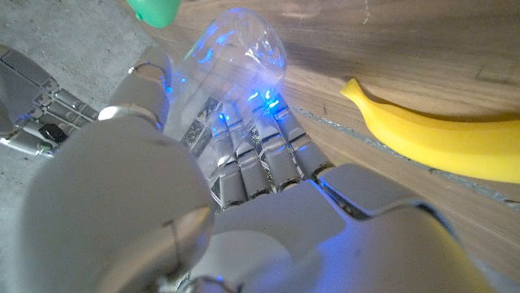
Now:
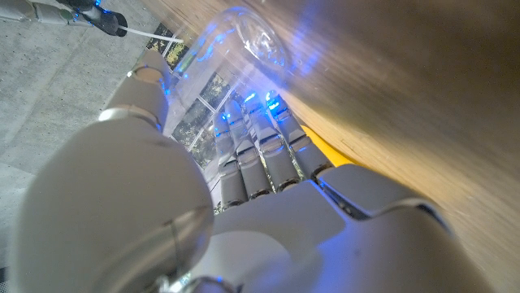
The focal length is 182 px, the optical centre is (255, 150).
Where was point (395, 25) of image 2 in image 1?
out of view
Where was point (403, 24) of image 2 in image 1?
out of view
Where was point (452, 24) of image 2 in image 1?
out of view
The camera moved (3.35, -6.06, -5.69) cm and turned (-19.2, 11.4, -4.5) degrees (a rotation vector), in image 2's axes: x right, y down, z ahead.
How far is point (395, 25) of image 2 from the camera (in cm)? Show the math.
Same point in image 1: out of view, so can't triangulate
Estimated depth ~ 5.3 cm
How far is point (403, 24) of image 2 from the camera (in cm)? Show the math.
Same point in image 1: out of view, so can't triangulate
Estimated depth ~ 5.2 cm
